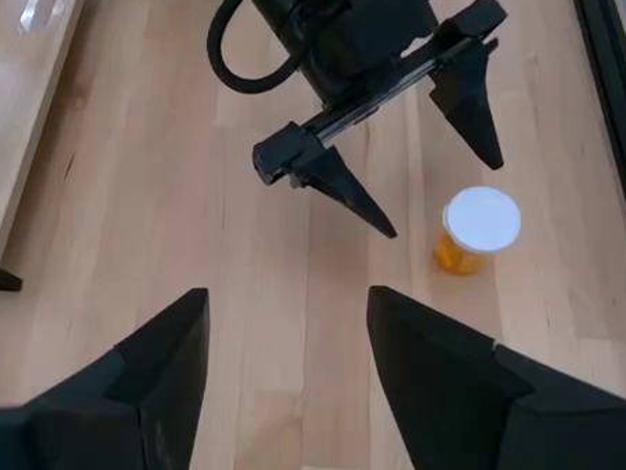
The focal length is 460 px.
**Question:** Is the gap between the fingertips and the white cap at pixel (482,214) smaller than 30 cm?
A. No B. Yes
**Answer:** B

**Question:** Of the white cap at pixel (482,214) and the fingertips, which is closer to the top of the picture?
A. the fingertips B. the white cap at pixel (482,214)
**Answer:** B

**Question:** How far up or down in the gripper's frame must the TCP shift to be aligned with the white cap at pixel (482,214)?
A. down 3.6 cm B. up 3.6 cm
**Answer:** A

